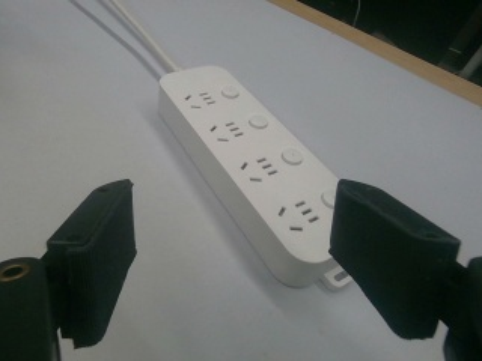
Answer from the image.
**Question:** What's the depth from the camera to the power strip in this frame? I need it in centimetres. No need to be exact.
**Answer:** 22 cm

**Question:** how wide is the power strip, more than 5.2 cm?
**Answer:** Yes

